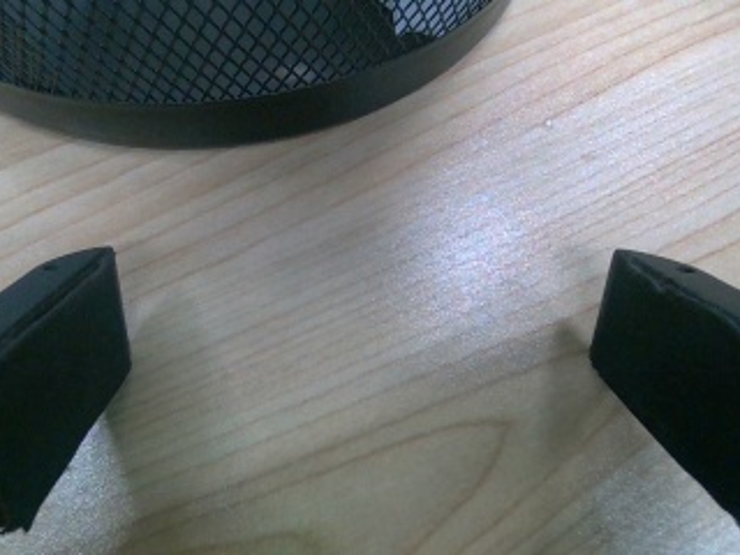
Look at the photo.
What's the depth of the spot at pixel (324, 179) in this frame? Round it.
0.11 m.
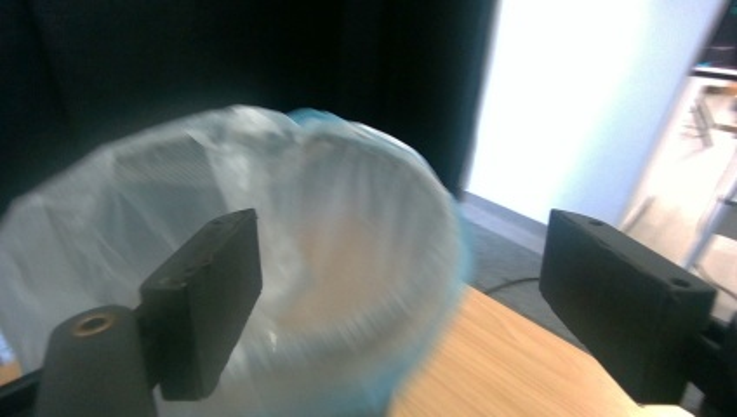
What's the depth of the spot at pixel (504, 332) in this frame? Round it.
0.47 m.
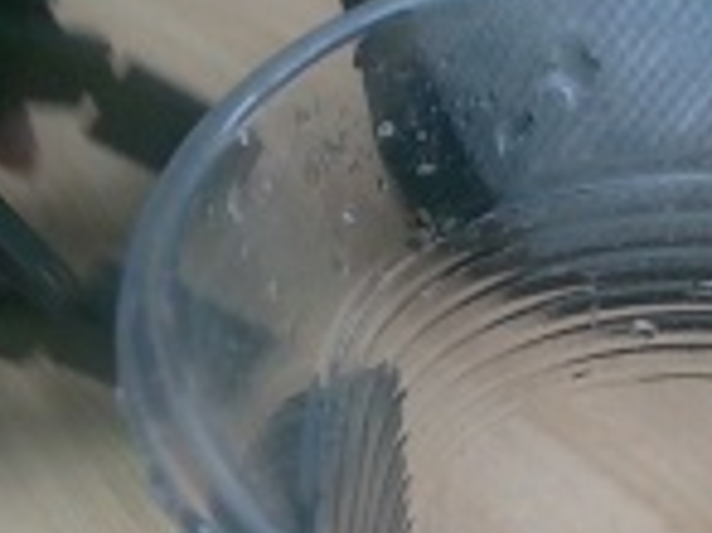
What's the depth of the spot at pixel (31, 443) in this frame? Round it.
0.26 m.
